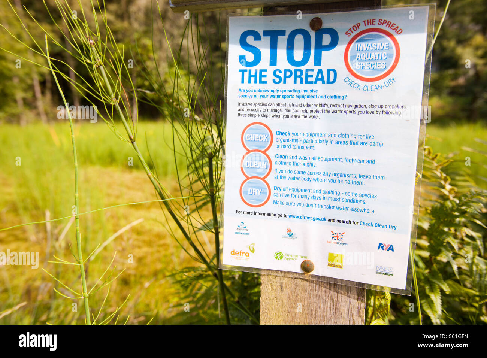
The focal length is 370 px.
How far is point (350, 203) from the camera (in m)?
0.42
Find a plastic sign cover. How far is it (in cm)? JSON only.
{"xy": [324, 142], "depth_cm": 42.4}
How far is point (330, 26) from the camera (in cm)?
41.4
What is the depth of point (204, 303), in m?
0.63
